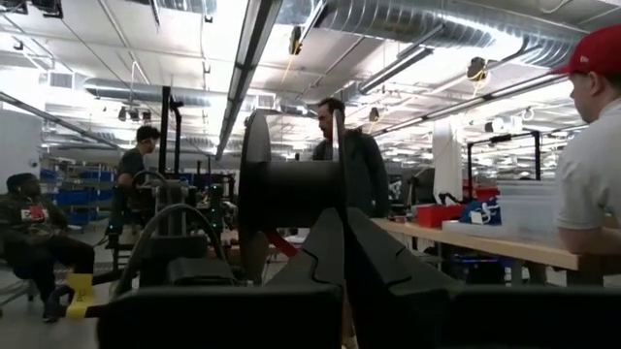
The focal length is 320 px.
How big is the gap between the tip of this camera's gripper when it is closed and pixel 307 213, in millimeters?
22

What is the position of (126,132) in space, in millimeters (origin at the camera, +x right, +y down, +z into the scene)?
(-3126, -676, 5343)

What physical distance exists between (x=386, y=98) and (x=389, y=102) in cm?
11.3

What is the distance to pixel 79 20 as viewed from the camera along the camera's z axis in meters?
3.432

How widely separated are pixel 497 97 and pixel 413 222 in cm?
365.6

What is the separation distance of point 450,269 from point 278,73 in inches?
140.22

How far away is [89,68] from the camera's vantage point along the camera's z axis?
4.283 m

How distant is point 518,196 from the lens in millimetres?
1134

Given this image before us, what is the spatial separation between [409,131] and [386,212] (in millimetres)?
3720

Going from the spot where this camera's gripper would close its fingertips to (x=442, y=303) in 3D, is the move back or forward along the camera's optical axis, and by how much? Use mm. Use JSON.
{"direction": "back", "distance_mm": 69}

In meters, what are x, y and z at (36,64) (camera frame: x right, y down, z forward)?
(-3.631, -1.428, 4.140)

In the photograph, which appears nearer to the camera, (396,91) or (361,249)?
(361,249)

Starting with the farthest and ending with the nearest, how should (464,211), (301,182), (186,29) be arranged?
1. (186,29)
2. (464,211)
3. (301,182)

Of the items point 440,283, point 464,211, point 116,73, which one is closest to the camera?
point 440,283

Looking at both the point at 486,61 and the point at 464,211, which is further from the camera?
the point at 486,61

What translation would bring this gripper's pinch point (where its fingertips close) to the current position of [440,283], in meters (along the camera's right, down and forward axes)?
(0.014, 0.002, -0.051)

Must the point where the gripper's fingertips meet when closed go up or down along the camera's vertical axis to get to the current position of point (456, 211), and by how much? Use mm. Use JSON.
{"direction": "down", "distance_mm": 182}

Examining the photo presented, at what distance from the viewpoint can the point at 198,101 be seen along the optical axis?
15.630ft

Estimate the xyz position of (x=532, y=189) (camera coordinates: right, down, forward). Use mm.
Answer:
(772, 62, 1076)

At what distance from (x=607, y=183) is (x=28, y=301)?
4.386 metres

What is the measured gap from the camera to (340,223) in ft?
0.294

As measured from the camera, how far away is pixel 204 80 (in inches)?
181.53

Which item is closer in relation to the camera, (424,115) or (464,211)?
(464,211)

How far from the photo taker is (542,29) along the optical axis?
314.4cm

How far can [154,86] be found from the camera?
15.447 ft

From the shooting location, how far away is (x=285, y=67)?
4.396 metres

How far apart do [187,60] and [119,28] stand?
0.816 m
